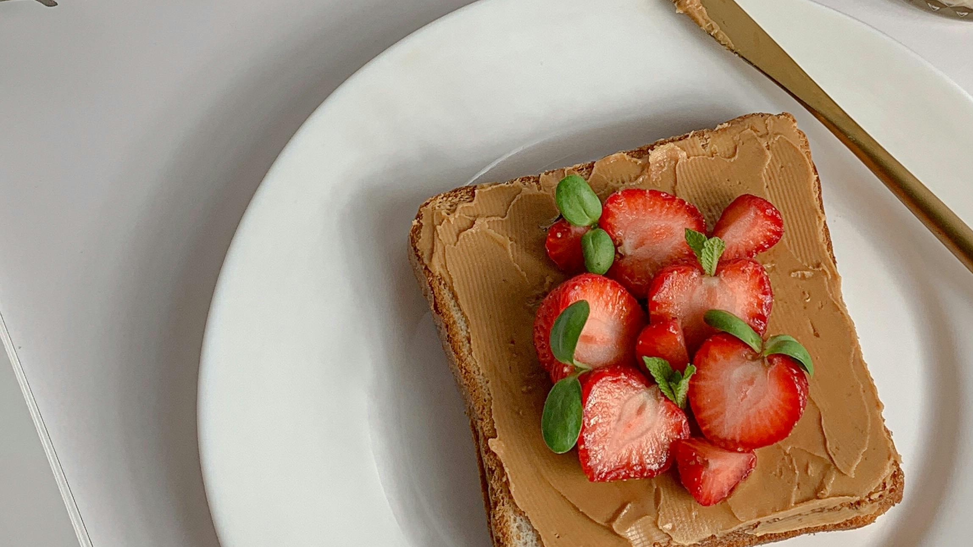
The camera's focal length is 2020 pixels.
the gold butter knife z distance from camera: 57.2 centimeters
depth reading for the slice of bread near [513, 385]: 53.8 centimeters
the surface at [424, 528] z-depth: 53.6 centimeters
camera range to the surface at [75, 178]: 59.7 centimeters
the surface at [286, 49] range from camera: 61.7 centimeters
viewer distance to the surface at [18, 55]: 61.9 centimeters
